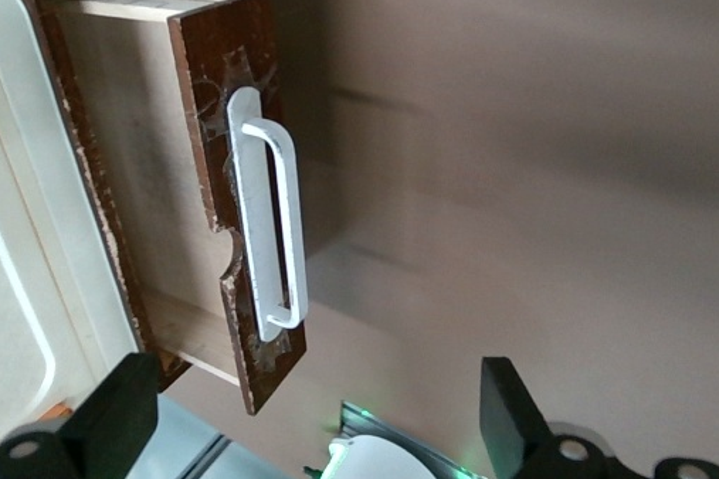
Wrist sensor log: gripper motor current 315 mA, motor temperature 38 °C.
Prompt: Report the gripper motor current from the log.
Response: The gripper motor current is 315 mA.

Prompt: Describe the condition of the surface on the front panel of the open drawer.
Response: The dark brown front is worn and chipped along its edges, with pieces of clear tape stuck to it.

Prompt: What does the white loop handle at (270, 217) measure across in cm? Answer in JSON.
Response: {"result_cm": 4.2}

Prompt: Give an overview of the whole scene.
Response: An open wooden drawer with a dark brown front and a white handle sticks out from the left, against a plain brownish-grey surface. Black gripper fingers show at the lower left and lower right, and a rounded white object with green light around it sits at the bottom edge.

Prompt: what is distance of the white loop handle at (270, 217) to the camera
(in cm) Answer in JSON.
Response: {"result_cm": 39.9}

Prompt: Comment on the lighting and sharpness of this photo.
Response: The photo is dimly and unevenly lit, with soft shadows on the background and a slightly soft, grainy look.

